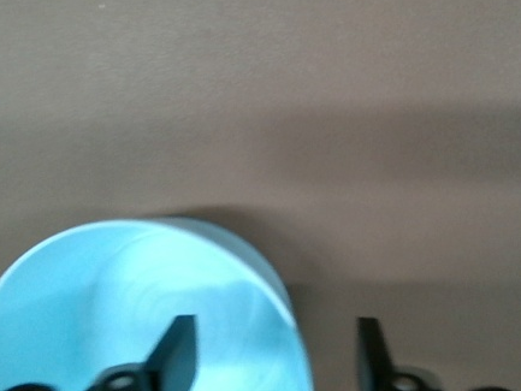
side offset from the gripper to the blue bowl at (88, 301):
left: 8.1 cm
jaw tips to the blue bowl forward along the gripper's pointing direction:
2.9 cm
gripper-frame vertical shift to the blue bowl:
up: 0.3 cm
